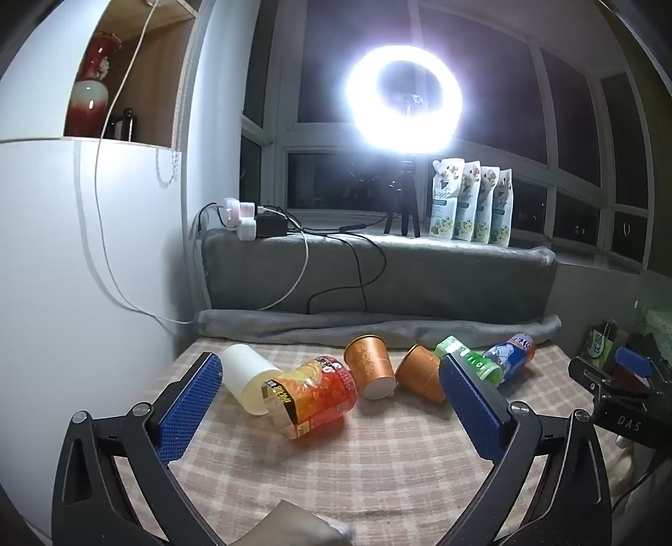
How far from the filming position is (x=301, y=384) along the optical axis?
269 millimetres

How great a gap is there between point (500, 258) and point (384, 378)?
361mm

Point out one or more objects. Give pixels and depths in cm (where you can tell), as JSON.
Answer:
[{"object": "ring light", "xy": [403, 97]}, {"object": "green cup", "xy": [475, 361]}, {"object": "white cabinet", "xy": [84, 252]}, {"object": "white cup", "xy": [248, 378], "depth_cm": 28.5}, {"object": "red-orange printed cup", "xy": [315, 395], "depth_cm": 26.5}, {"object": "grey blanket-covered ledge", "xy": [378, 269], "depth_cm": 48.2}]

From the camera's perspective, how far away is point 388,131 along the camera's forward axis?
492 mm

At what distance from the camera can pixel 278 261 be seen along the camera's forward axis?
0.49 metres

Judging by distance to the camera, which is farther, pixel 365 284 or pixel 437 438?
pixel 365 284

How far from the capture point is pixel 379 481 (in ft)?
0.70

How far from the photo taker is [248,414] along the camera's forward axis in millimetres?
301

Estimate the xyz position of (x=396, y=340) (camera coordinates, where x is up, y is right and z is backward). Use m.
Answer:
(-0.115, 0.122, -0.466)

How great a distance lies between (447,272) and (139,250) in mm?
575

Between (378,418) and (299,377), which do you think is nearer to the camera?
(299,377)

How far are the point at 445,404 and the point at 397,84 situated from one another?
68.5 centimetres

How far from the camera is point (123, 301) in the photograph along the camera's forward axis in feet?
1.04

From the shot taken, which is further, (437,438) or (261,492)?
(437,438)

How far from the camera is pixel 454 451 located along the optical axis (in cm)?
23.8

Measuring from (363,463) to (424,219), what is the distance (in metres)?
1.10

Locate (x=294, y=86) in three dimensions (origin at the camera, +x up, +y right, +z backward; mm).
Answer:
(930, -179, -983)

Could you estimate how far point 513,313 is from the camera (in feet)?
1.62
